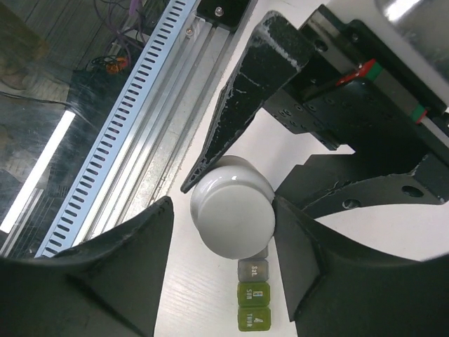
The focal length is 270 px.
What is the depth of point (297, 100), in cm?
14.6
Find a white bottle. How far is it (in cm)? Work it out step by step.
Position in the image: (231, 210)
Edge pixels: (201, 179), (268, 242)
Span in the image = √((268 − 201)² + (242 − 179)²) = 92 px
Physical span ≈ 4.9 cm
Depth = focal length × physical span ÷ span in the image = 270 × 4.9 ÷ 92 = 14.4 cm
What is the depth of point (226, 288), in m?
0.36
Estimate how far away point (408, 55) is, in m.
0.09
